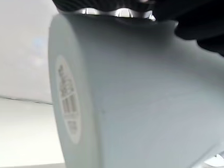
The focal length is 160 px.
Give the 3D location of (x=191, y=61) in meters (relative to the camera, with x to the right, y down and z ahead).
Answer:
(0.038, -0.011, 0.076)

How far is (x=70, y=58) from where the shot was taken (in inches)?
3.04

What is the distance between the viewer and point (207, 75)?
0.250ft

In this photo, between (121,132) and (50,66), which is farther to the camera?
(50,66)

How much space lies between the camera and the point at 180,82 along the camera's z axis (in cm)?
7.3

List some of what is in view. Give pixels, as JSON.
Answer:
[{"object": "cup", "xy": [147, 125]}]

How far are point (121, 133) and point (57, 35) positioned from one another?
0.189 feet

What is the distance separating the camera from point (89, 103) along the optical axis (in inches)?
2.65

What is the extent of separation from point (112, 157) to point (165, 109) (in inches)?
1.20

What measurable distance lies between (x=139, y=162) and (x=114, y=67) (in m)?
0.042

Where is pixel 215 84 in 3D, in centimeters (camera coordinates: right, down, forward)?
(5.2, 0.0, 7.7)

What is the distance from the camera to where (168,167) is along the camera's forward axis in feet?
0.245

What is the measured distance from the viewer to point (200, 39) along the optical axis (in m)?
0.063

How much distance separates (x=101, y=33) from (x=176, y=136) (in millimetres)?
58

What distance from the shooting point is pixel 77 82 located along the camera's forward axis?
2.92 inches

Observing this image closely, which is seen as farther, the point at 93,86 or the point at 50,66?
the point at 50,66

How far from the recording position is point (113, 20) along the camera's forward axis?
0.076 meters
